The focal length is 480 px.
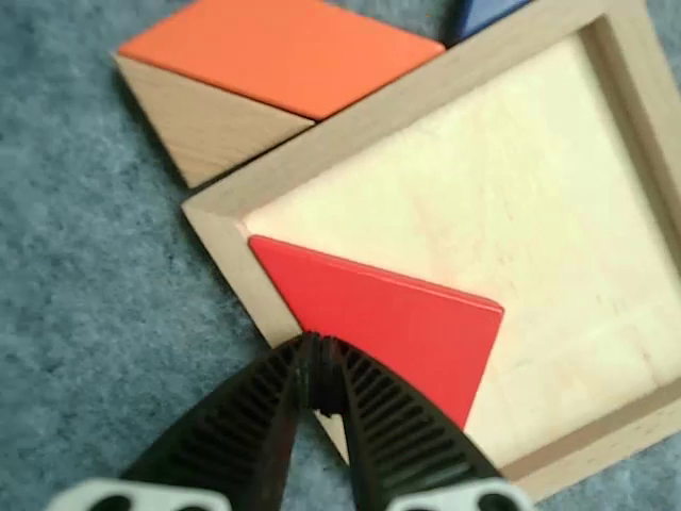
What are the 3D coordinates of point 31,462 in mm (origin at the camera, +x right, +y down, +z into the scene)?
(-91, 59, 136)

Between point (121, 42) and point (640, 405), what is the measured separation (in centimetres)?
17.4

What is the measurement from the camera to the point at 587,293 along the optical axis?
0.135m

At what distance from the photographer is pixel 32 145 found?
0.120 m

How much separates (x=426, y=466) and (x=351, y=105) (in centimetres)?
8.0

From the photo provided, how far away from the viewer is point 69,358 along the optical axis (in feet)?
0.428

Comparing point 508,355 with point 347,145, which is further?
point 508,355

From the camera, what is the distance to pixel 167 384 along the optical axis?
134 millimetres

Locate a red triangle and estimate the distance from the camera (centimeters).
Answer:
(394, 319), 13.0 centimeters

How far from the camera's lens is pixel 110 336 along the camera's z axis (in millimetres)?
130

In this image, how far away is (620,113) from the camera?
12.5 cm

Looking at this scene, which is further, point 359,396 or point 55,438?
point 55,438

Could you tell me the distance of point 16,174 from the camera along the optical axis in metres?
0.121

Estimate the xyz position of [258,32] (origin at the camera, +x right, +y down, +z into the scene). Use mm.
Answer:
(-22, -52, 112)

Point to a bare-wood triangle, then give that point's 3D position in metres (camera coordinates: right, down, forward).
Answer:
(202, 128), at (-0.036, -0.030, 0.113)

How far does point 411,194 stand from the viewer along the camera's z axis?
124 millimetres

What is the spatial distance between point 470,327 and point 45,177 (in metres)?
0.117

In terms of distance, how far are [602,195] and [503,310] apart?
41mm

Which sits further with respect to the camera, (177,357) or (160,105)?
(177,357)
